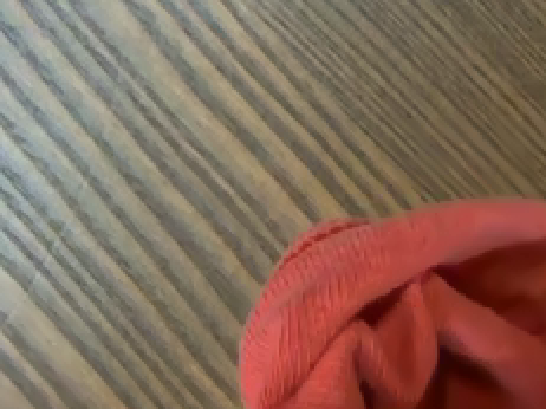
the point at (308, 154) camera range: 0.184 m
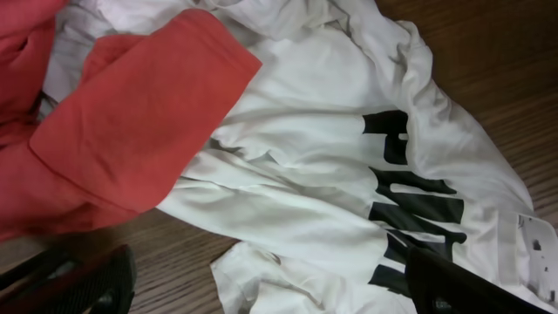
the crumpled white shirt at (331, 149) camera range: 0.222 m
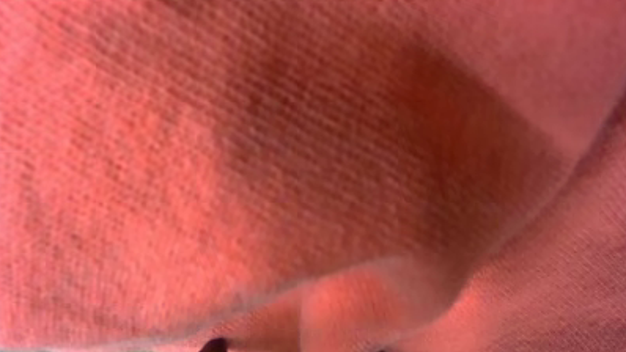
the point at (552, 214) camera range: 0.074 m
